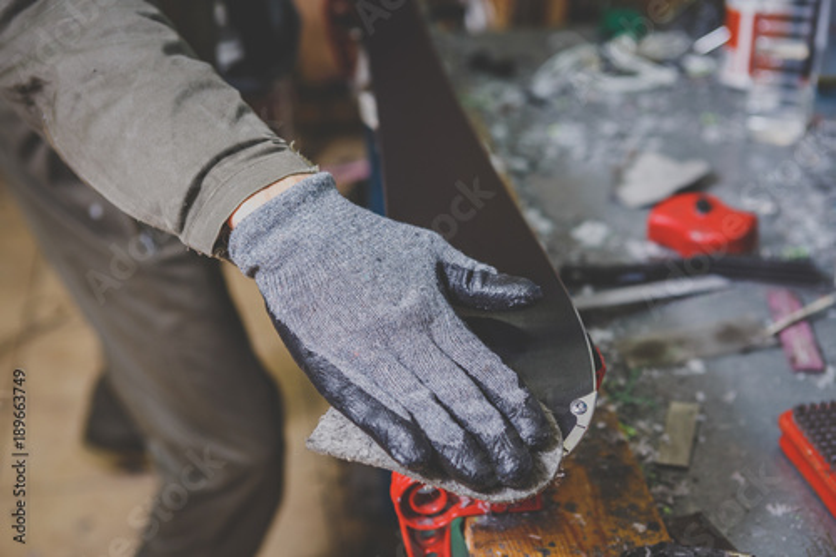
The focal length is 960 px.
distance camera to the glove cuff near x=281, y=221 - 0.595 metres
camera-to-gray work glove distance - 0.564 metres
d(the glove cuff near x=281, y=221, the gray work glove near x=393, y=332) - 0.102 metres
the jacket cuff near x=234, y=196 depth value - 0.595 metres
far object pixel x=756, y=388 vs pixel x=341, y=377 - pixel x=756, y=388
